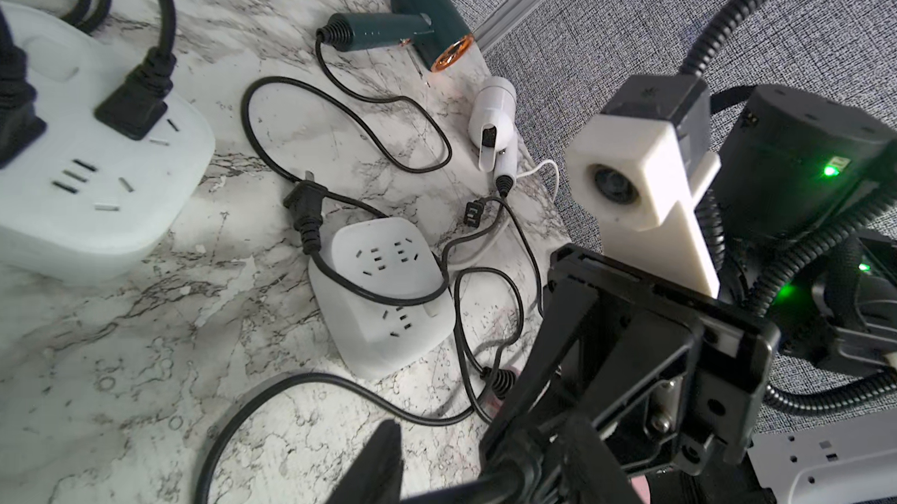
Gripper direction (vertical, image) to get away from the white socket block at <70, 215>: down.
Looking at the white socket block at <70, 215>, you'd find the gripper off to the right in this shot.
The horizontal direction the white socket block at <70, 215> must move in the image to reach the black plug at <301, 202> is right.
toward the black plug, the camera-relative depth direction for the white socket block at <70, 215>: farther
